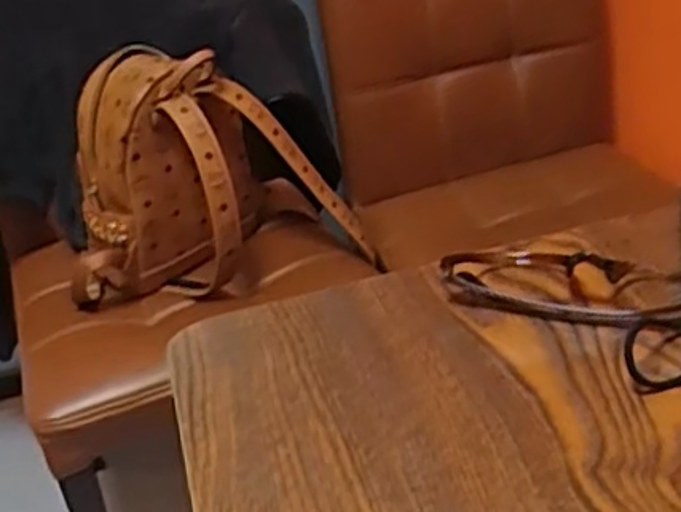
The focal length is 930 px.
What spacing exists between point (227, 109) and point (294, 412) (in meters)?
0.79

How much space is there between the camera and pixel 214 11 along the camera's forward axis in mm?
1295

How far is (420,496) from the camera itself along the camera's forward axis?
0.35 m

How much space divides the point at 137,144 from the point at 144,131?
0.055ft

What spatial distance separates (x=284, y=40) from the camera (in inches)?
51.57

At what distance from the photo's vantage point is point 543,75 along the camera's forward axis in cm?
134.0

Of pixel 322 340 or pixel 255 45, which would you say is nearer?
pixel 322 340

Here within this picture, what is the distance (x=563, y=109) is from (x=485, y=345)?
970mm

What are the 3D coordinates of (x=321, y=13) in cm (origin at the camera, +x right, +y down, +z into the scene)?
(-2.6, -32.9, 127.4)

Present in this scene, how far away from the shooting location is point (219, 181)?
106.8 cm

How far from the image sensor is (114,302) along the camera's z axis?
1.19 meters

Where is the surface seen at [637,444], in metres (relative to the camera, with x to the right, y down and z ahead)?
(0.117, 0.074, 0.364)

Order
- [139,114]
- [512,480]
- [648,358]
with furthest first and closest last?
[139,114], [648,358], [512,480]

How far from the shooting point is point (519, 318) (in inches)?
18.08

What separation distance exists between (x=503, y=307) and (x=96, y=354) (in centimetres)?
76.0

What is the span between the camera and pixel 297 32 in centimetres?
130.4

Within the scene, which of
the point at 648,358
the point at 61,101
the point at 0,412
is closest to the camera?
the point at 648,358

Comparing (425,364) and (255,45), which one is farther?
(255,45)

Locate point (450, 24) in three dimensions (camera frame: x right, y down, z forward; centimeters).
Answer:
(15.1, -31.7, 128.0)

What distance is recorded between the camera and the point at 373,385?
0.42m

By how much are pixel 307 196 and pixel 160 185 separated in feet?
0.84

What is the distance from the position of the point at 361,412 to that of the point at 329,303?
102 millimetres

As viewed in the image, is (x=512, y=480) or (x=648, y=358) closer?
(x=512, y=480)
